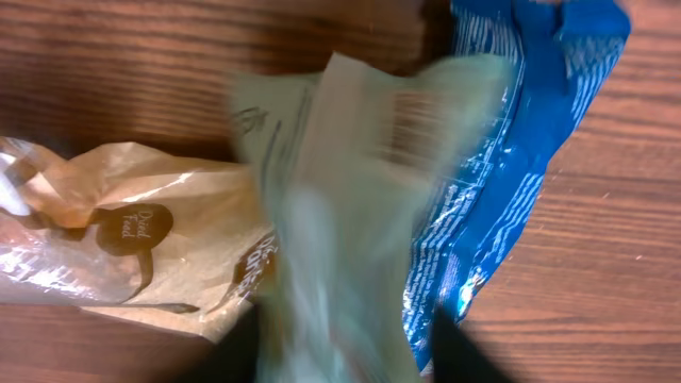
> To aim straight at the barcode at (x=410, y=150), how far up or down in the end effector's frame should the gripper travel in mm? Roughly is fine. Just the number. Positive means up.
+37
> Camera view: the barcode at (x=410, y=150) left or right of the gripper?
right
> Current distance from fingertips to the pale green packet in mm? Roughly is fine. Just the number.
53
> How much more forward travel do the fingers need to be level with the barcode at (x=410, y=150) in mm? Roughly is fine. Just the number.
30
